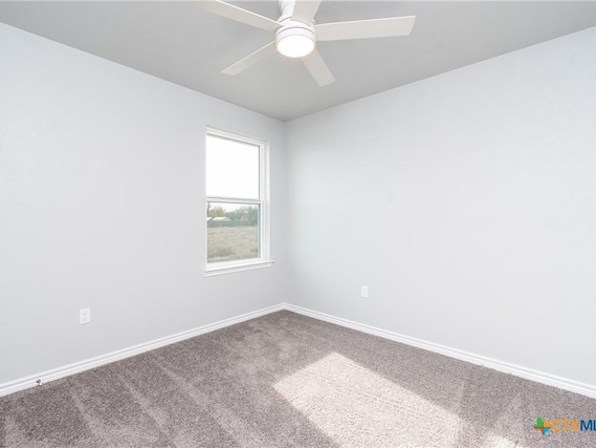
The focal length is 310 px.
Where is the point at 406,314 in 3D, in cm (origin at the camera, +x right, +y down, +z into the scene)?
(102, 85, 293)

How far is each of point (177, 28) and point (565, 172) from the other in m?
2.79

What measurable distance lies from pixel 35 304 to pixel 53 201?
28.4 inches

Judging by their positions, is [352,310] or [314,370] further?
[352,310]

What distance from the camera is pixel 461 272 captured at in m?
2.62

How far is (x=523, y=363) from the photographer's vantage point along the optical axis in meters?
2.34

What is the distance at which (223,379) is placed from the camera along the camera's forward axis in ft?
7.19

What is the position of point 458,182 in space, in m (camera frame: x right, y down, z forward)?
(1.34, -0.35, 2.63)

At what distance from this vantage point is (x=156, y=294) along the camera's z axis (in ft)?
8.92

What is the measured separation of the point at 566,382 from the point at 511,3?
245 cm

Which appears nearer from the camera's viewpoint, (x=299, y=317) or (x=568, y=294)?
(x=568, y=294)

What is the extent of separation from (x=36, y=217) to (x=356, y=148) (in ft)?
9.20

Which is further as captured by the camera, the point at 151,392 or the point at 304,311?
the point at 304,311

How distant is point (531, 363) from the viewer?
2304 millimetres

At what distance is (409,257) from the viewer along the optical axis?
292 centimetres

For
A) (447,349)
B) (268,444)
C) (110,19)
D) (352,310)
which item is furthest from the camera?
(352,310)

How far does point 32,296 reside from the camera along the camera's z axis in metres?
2.05

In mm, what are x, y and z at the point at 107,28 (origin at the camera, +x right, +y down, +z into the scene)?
(-1277, -1303, 2019)

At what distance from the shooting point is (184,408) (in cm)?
184

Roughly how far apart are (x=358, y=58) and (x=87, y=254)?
101 inches

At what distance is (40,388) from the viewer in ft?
6.62

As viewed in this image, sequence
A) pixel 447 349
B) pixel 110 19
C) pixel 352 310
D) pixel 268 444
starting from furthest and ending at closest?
pixel 352 310 > pixel 447 349 > pixel 110 19 > pixel 268 444

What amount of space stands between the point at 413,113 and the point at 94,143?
107 inches
